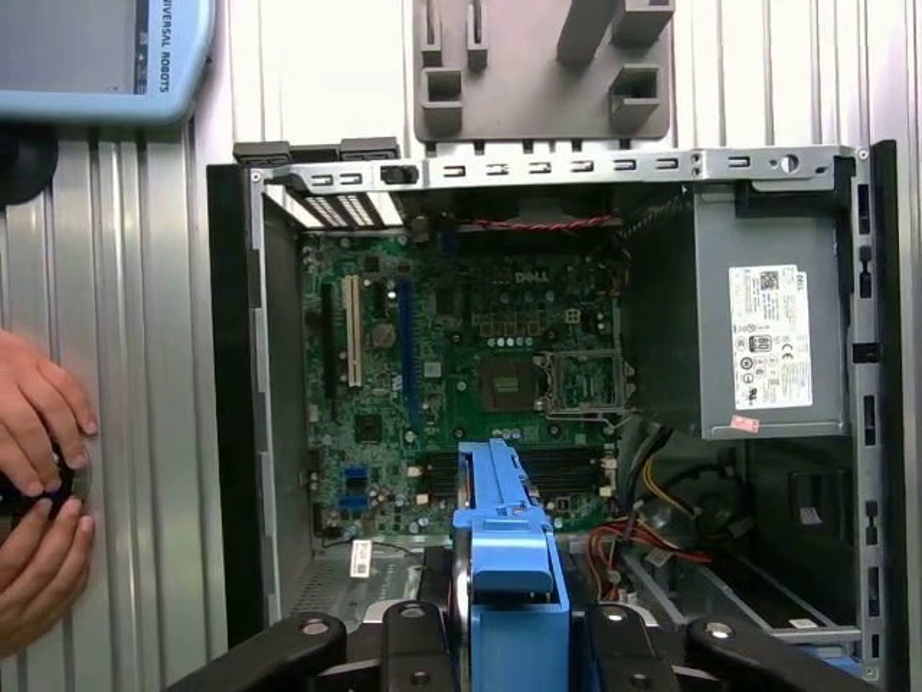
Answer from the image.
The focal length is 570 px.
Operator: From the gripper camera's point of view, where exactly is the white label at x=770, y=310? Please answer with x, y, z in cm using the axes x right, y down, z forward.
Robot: 16.8, -2.3, 30.8
